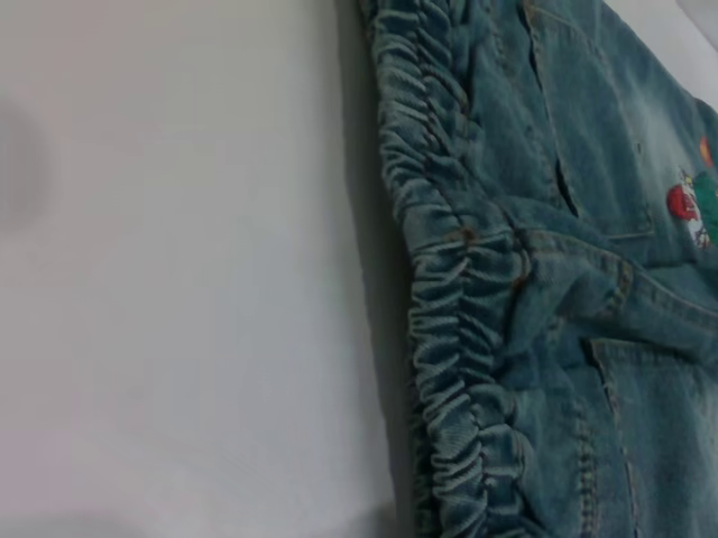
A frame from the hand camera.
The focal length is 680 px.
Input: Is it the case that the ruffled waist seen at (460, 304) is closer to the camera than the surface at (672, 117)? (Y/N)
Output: Y
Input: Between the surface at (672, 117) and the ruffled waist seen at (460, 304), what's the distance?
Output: ~405 millimetres
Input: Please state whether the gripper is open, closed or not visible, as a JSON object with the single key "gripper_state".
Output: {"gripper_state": "not visible"}
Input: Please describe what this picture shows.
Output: The picture shows a blue denim garment with a gathered, elasticated waistband, pockets and a colourful decoration, lying on a plain white surface.
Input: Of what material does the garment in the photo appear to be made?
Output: The garment appears to be made of denim.
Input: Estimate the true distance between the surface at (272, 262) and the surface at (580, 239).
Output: ~118 millimetres
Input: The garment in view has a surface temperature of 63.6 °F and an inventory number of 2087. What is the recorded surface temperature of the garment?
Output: The recorded surface temperature of the garment is 63.6 °F.
